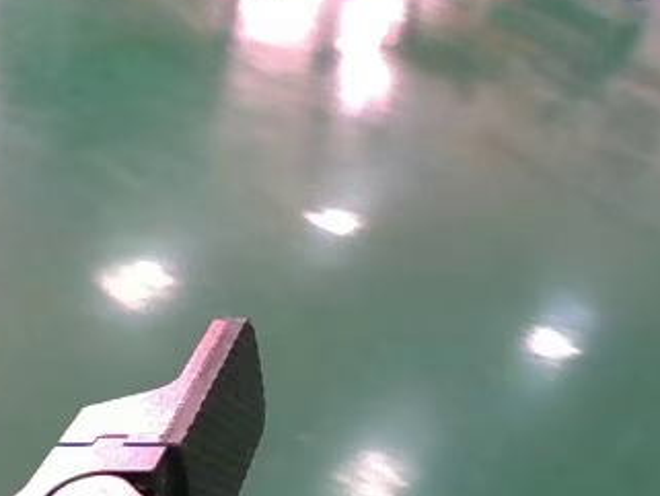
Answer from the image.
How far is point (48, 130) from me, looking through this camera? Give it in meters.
2.549 m
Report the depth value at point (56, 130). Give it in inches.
100.6 in
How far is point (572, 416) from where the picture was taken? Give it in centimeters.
197.7 cm
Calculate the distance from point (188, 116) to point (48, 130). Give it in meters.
0.402 m
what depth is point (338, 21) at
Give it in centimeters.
370.1 cm
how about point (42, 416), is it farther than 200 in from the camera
no
